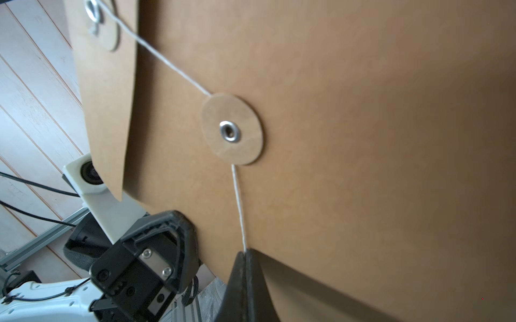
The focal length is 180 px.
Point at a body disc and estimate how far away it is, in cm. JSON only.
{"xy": [232, 129], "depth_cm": 6.2}
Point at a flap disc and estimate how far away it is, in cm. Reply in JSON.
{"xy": [107, 33], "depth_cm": 6.6}
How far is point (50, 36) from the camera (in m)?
0.488
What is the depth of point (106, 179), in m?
0.139
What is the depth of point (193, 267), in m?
0.139
